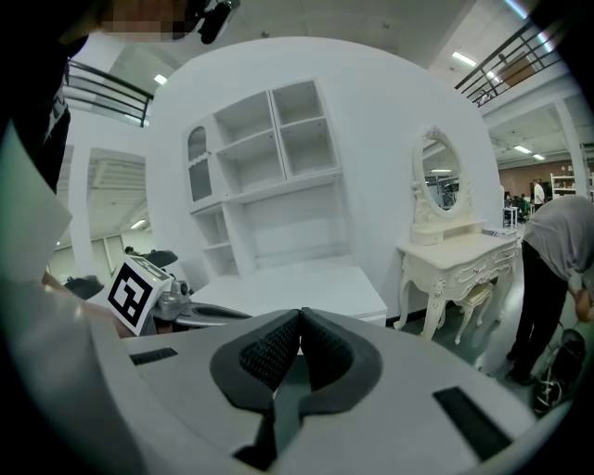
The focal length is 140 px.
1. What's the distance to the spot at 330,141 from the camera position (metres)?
Close to 0.672 m.
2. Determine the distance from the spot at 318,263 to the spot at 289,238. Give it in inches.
I get 10.9 in.
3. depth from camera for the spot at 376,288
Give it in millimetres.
Looks like 997 mm.
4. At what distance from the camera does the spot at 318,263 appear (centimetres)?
Estimated at 90.4 cm.
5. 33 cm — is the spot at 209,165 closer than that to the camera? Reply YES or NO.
NO.
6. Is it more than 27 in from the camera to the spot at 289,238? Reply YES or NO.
YES.
